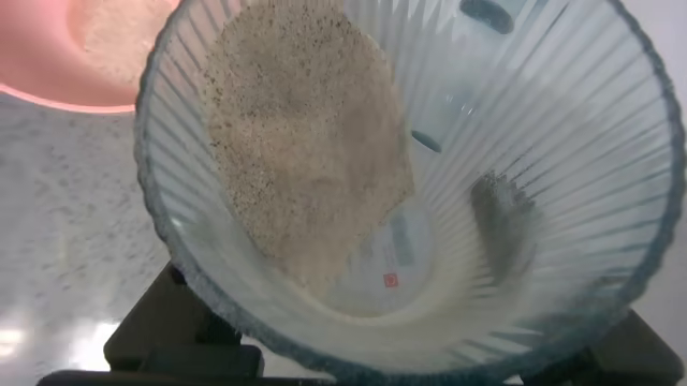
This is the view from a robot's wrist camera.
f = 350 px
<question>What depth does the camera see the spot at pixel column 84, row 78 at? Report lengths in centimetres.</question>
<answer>19</answer>
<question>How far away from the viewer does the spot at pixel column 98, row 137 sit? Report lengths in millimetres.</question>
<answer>220</answer>
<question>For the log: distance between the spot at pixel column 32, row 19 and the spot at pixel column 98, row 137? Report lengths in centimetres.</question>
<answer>7</answer>
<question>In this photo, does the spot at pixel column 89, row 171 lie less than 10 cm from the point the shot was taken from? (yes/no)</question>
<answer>No</answer>
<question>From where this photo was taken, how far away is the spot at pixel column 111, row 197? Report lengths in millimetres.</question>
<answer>221</answer>
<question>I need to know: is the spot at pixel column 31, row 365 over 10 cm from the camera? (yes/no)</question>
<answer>Yes</answer>
